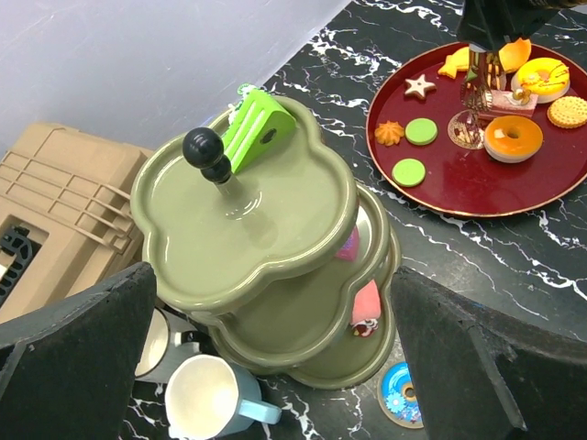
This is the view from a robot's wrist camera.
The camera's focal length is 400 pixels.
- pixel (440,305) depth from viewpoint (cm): 10.5
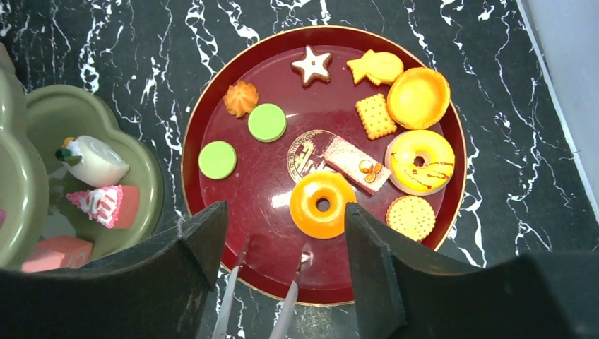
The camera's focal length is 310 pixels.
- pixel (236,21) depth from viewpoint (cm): 39.0
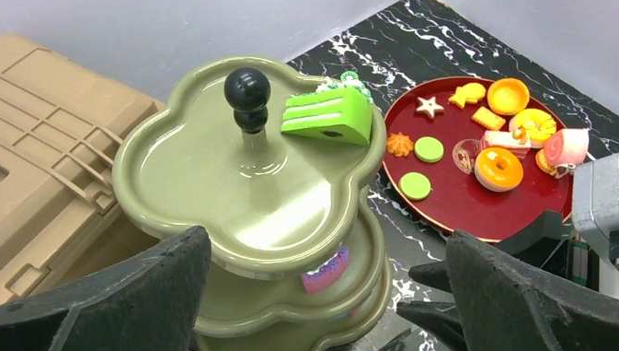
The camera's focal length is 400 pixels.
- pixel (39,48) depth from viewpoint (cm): 43.1
